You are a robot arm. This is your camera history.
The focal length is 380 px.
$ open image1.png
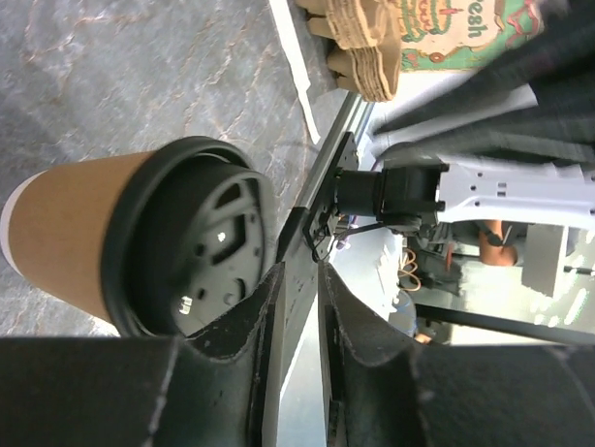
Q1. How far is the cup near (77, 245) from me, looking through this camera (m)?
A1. 0.131 m

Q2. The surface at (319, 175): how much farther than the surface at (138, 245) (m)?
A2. 0.368 m

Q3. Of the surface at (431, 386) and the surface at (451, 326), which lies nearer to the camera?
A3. The surface at (431, 386)

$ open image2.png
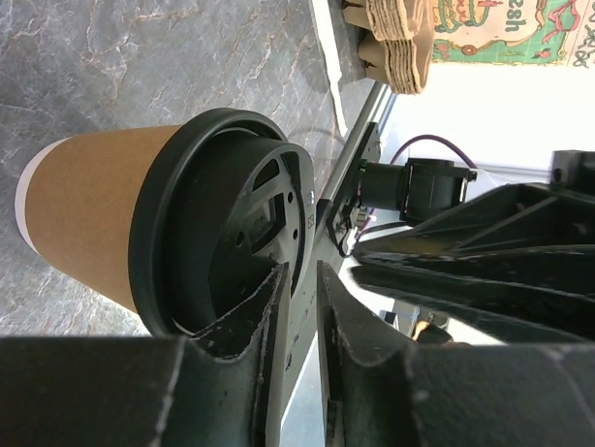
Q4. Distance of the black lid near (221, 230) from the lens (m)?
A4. 0.104 m

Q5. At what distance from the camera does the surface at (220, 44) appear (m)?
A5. 0.246 m

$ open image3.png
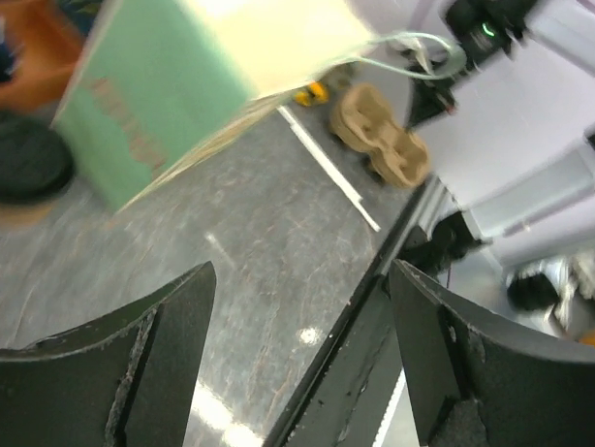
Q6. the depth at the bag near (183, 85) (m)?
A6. 0.268 m

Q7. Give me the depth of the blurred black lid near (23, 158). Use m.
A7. 0.300 m

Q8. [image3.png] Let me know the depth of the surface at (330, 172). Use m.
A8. 0.682 m

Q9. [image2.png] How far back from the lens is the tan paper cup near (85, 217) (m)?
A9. 0.126 m

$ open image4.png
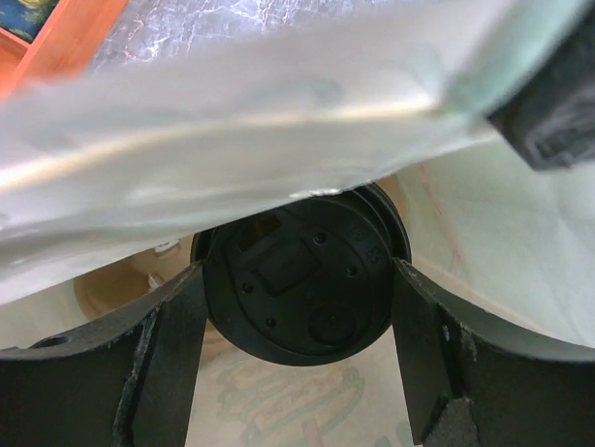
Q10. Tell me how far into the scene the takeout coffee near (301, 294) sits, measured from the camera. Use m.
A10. 0.143 m

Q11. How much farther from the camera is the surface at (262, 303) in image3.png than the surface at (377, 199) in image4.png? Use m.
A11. 0.353 m

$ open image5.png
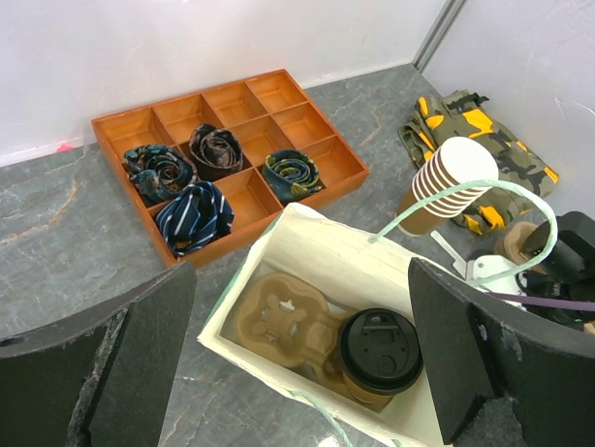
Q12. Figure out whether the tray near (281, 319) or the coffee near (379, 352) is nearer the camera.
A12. The coffee

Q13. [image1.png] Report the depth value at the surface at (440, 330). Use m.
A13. 4.100 m

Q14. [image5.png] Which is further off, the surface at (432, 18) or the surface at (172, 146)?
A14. The surface at (432, 18)

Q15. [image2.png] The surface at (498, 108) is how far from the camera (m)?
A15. 0.689 m

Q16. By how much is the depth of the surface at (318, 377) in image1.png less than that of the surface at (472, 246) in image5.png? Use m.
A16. 0.104 m

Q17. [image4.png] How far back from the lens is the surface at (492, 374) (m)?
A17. 0.068 m

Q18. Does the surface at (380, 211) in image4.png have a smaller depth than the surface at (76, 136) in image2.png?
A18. Yes

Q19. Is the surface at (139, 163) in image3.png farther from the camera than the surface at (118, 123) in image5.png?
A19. No

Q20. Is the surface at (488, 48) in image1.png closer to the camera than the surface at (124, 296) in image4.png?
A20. No

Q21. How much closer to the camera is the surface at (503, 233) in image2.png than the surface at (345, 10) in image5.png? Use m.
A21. 0.532 m

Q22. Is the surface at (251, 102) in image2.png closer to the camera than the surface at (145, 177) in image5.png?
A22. Yes

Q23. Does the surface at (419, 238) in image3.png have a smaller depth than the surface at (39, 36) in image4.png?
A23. No

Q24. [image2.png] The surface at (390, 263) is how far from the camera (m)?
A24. 0.143 m

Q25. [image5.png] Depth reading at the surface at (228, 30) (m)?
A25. 0.575 m

